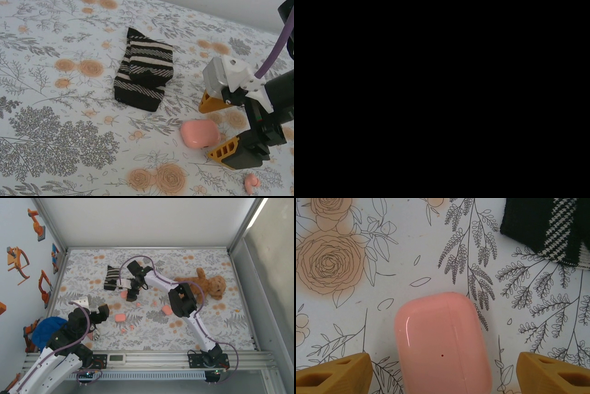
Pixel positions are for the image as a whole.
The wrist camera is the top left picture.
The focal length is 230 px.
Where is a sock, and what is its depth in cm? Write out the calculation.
Location: (145, 68)
Edge pixels: (120, 64), (171, 78)
Size in pixels = √((171 − 120)² + (78 − 64)²) = 53 px
True size ≈ 9.2 cm
Distance from the camera = focal length × true size ÷ size in pixels = 230 × 9.2 ÷ 53 = 39.9 cm
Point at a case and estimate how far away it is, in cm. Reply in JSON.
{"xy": [199, 133], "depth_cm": 33.8}
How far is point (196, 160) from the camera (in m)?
0.34
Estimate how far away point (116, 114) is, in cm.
34.2
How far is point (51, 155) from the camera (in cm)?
28.5
